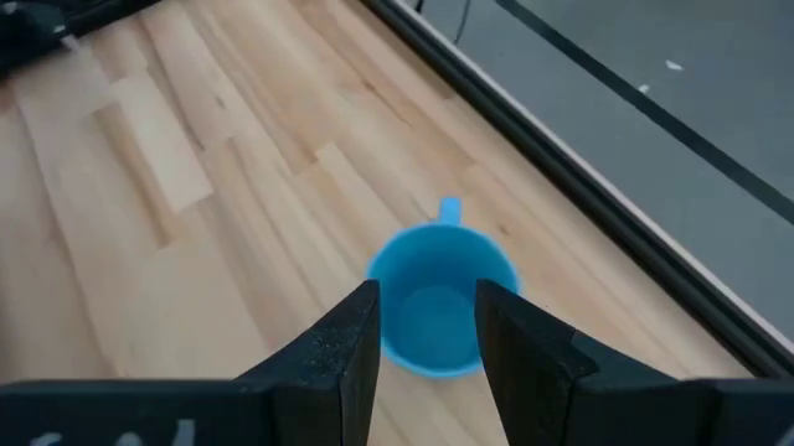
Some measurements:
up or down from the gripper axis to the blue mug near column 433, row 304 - Down.
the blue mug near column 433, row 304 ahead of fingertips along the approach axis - 17.6 cm.
